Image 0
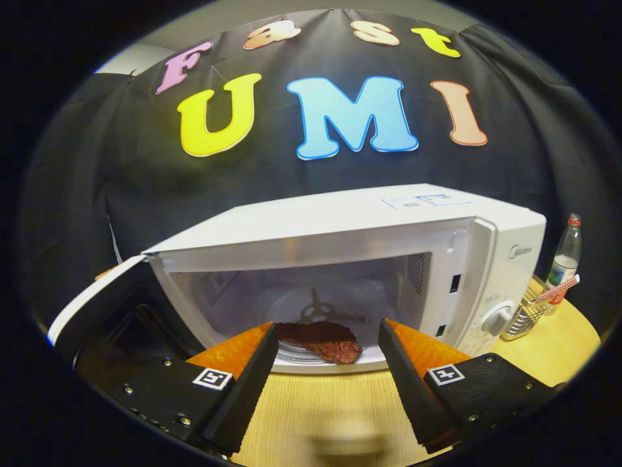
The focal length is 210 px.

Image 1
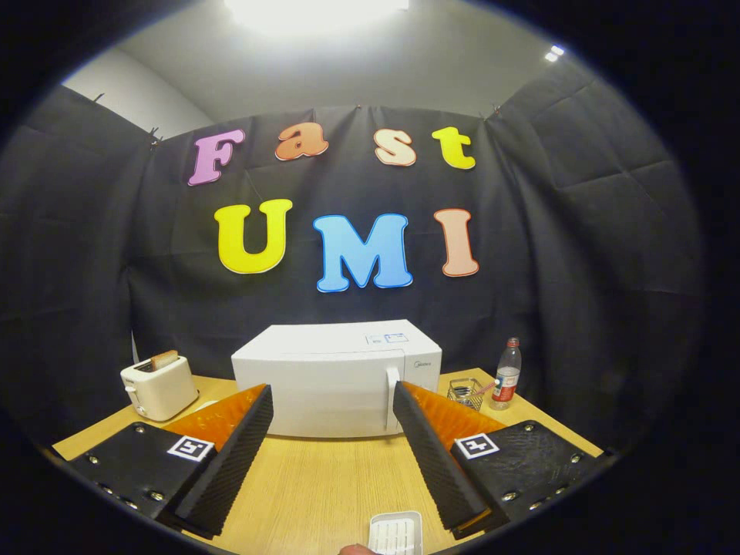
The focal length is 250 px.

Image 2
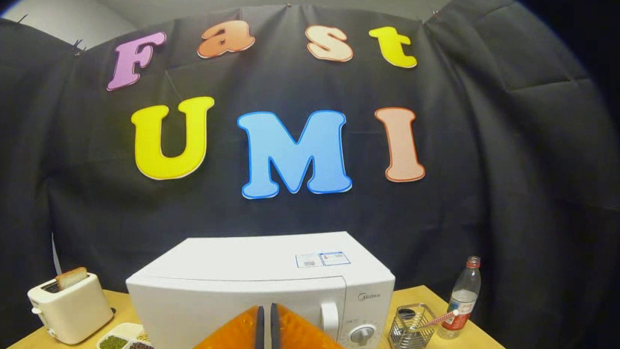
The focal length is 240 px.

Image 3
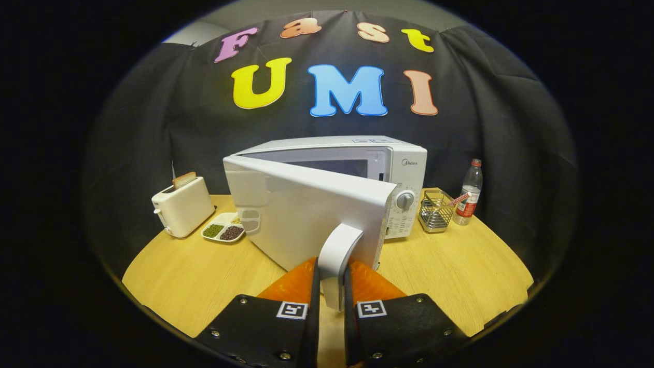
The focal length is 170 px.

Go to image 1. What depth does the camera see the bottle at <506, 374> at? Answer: 49.0 centimeters.
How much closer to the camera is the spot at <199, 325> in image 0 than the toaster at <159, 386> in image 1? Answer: 17.6 centimeters.
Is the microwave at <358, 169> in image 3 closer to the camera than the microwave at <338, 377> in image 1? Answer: Yes.
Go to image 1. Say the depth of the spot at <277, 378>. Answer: 39.4 centimeters.
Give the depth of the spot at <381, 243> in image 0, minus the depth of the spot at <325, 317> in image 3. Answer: -5.6 centimeters.
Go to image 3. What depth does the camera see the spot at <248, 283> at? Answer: 25.7 centimeters.
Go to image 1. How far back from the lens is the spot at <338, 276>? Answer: 87.7 centimeters.
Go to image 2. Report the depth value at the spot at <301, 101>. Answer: 78.3 centimeters.
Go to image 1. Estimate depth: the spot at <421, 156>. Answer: 95.3 centimeters.
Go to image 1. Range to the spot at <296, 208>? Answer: 87.4 centimeters.
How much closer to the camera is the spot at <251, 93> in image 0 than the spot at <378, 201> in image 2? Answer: 27.9 centimeters.
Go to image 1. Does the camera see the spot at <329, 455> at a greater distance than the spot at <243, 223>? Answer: No.
